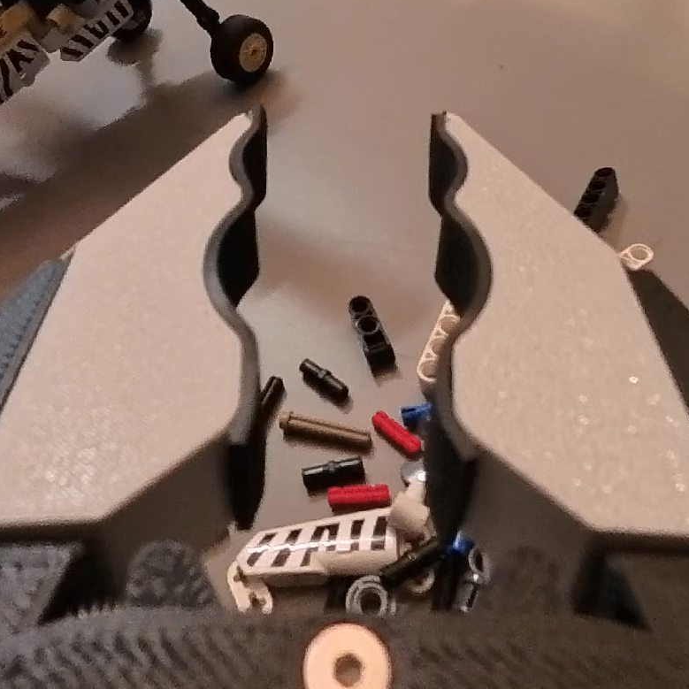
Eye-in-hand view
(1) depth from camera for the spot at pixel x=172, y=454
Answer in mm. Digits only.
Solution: 73
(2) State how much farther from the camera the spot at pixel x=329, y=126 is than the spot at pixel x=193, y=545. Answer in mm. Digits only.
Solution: 209
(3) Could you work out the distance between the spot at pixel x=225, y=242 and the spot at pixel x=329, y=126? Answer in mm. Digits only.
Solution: 207
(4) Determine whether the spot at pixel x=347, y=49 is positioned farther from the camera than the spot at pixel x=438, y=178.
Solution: Yep
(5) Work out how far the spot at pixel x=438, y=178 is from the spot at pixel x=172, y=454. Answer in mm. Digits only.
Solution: 72
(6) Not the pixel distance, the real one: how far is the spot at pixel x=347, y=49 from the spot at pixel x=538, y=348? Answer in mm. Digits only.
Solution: 279
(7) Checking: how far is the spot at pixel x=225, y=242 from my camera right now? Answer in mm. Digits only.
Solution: 98
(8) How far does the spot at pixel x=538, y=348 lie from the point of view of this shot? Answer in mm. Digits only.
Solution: 83
